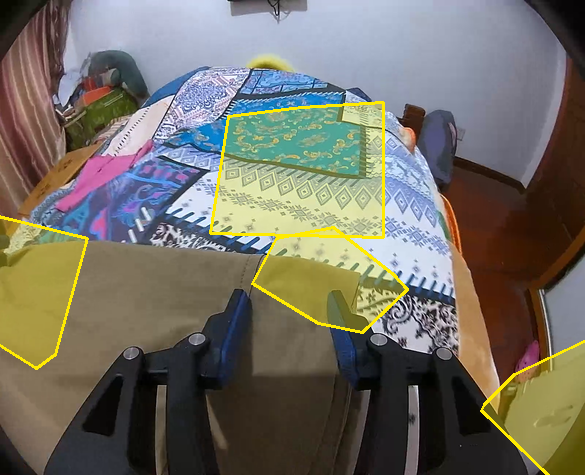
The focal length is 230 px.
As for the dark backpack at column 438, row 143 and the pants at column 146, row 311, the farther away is the dark backpack.
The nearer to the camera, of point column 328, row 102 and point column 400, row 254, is point column 400, row 254.
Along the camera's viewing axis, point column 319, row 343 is 98 mm out.
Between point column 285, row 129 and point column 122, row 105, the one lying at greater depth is point column 122, row 105.
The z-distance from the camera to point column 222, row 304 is 107 mm.
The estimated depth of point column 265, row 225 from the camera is 165 mm.
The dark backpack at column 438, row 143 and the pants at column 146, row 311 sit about 1345 mm from each other.
